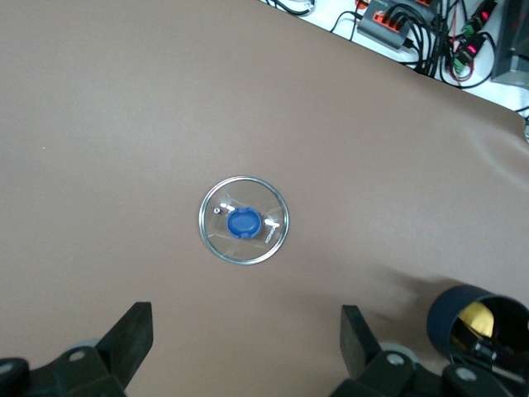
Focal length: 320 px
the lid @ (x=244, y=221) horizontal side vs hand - Left.
